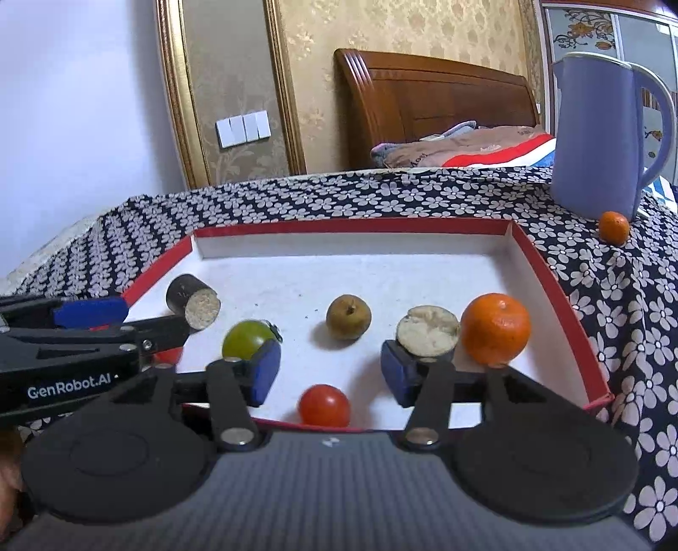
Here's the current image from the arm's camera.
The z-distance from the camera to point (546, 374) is 14.7 cm.
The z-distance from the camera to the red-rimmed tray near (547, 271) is 18.1 cm.
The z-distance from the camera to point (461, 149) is 100.9 cm.
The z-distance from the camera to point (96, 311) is 15.6 cm.
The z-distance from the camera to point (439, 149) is 100.6 cm.
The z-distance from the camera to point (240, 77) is 84.6 cm.
